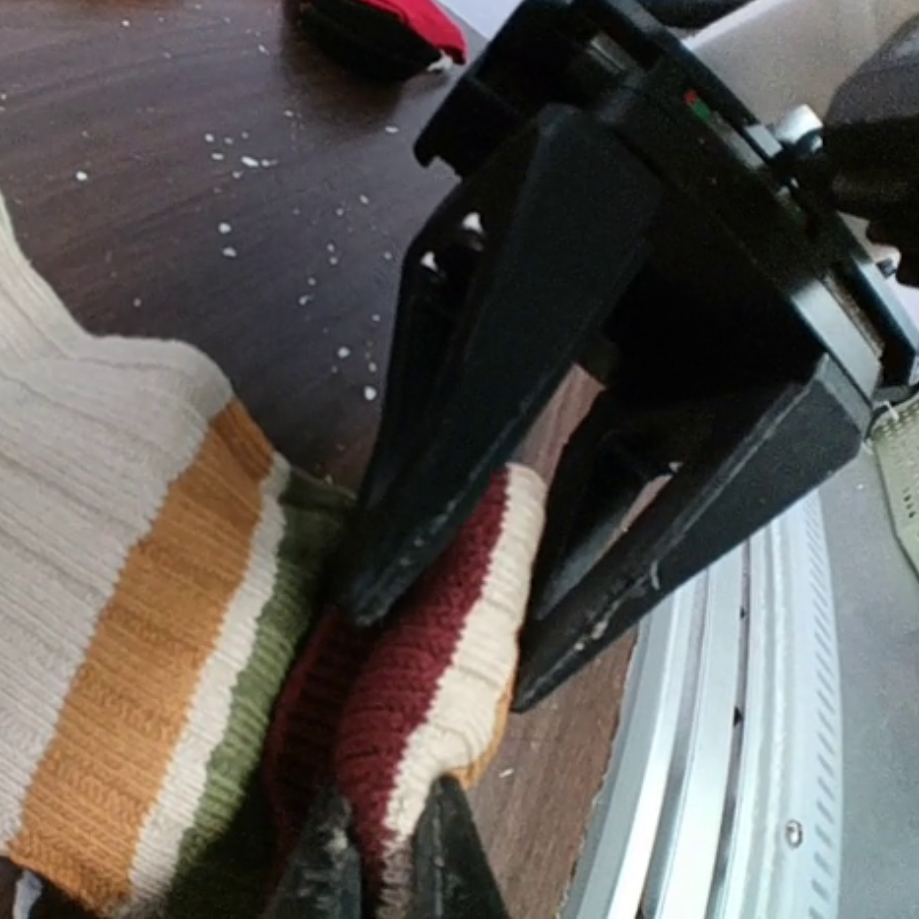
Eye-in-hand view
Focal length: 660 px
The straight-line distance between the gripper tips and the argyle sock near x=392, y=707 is 2.0 cm.
